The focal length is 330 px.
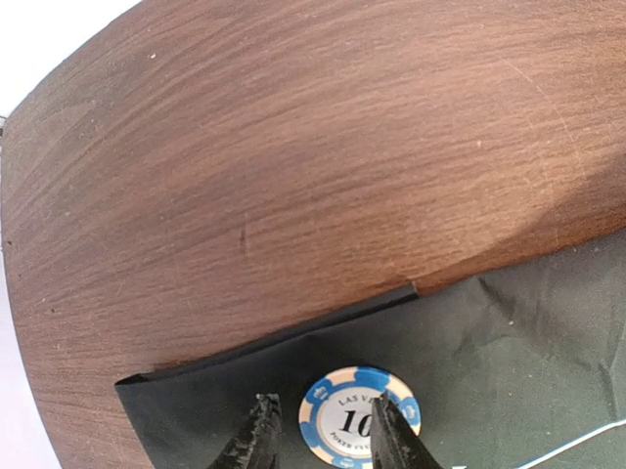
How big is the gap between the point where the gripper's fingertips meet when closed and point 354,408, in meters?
0.009

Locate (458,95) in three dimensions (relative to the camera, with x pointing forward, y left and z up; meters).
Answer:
(0.095, -0.045, 0.049)

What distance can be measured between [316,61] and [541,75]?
0.268 ft

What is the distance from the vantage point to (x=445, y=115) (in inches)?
3.78

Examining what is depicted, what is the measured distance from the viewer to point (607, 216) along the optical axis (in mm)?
83

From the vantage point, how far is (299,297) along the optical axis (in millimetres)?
105

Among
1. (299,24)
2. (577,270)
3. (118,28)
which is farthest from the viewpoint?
(118,28)

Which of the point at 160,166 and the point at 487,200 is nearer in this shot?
the point at 487,200

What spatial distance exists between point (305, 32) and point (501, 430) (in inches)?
6.21

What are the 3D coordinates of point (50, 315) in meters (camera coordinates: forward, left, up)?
(0.136, 0.150, -0.039)

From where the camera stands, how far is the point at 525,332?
0.281 feet

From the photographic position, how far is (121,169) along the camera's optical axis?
0.404ft

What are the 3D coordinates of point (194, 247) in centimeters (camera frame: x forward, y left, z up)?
(11.4, 4.7, -0.1)

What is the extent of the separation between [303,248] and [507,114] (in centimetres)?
8.2

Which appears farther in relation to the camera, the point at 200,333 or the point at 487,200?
the point at 200,333

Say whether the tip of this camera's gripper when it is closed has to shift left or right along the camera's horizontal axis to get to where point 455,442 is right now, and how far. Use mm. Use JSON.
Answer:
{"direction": "right", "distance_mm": 43}

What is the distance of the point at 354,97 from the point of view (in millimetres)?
102

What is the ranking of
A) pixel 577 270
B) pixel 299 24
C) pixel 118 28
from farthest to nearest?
1. pixel 118 28
2. pixel 299 24
3. pixel 577 270

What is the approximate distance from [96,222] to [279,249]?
0.302ft

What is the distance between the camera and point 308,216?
105 mm

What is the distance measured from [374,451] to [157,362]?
90 mm

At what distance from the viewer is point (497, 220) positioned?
0.092 metres

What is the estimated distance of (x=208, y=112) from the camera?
0.114 meters

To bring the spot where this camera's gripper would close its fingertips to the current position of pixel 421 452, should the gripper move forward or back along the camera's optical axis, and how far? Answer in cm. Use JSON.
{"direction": "back", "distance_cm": 3.2}

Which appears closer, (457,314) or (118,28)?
(457,314)

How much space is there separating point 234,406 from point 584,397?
12.1cm

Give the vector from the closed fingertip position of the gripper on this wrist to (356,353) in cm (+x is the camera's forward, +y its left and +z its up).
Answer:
(0.2, -0.9, 2.0)
